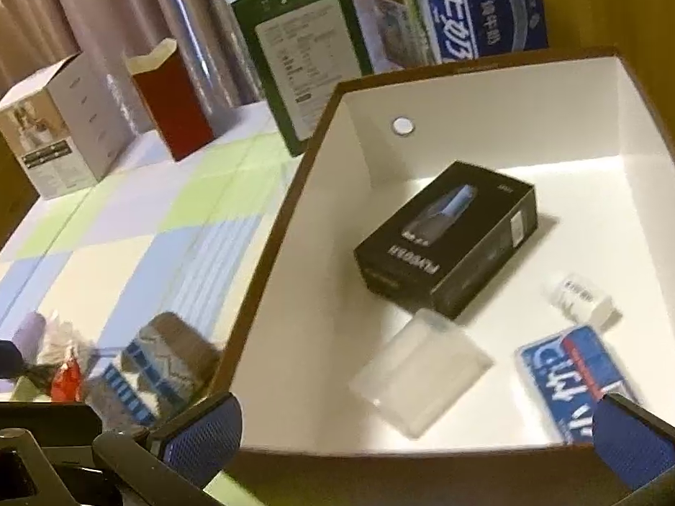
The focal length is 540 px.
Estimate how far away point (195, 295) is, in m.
0.47
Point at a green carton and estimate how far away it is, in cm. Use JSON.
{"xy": [293, 2], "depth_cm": 48.5}
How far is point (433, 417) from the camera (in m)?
0.32
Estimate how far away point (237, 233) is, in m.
0.52
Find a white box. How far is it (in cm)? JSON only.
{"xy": [60, 119], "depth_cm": 61.1}
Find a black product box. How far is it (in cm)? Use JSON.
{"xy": [432, 255], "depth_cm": 36.4}
